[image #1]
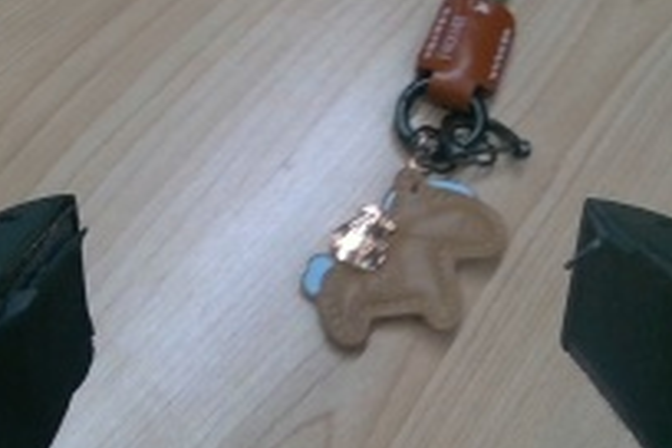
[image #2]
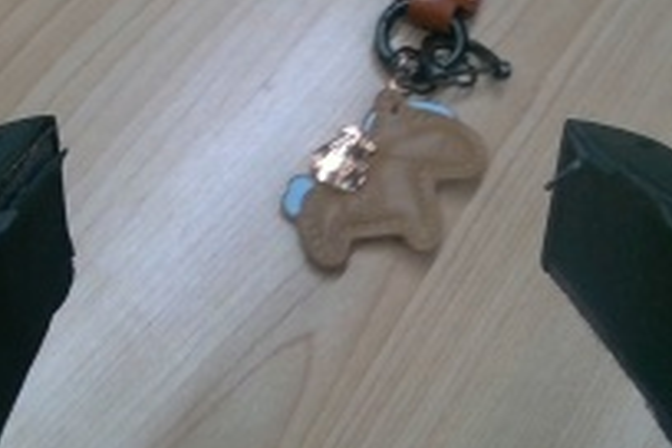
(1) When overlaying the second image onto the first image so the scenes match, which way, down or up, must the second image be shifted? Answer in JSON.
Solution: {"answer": "down"}
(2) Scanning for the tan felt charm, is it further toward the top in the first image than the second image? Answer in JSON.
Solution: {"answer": "no"}
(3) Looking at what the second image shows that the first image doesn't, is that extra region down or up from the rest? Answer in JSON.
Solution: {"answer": "down"}
